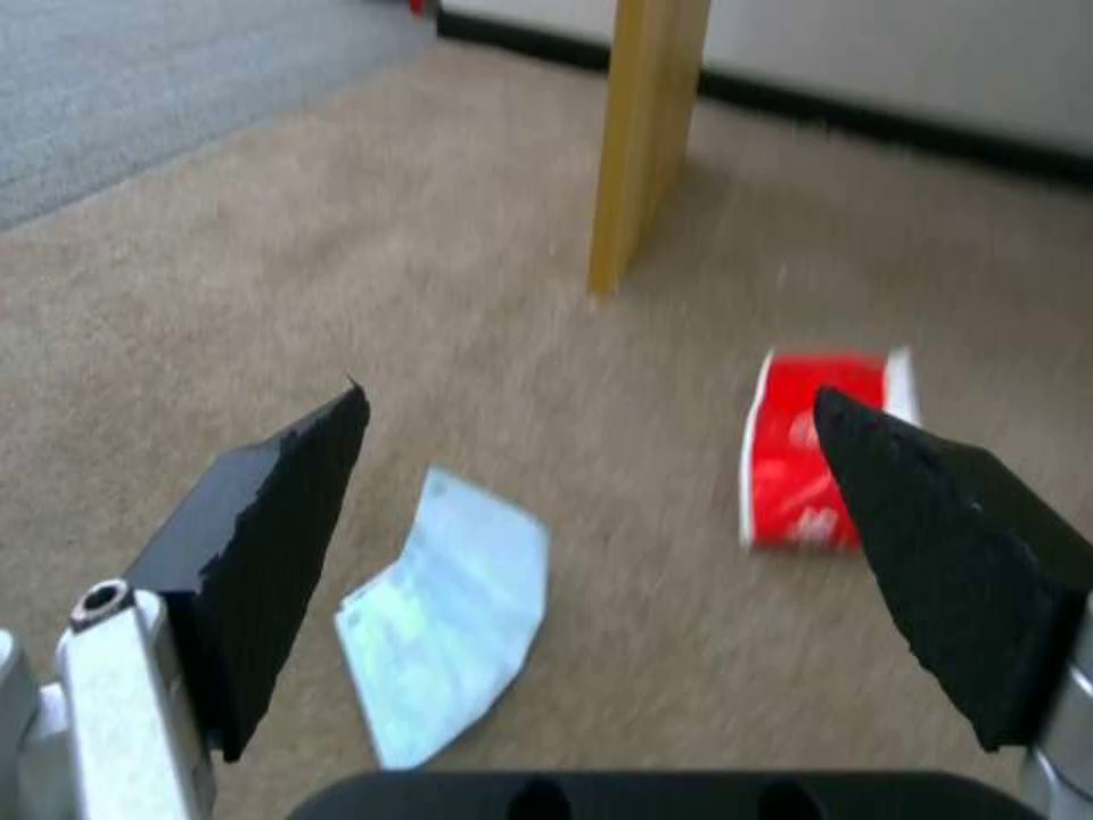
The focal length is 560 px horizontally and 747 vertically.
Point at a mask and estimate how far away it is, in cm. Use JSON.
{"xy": [444, 626], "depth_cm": 29.0}
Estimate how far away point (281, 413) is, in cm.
39.7
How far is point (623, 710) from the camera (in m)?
0.287
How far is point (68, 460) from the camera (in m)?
0.353
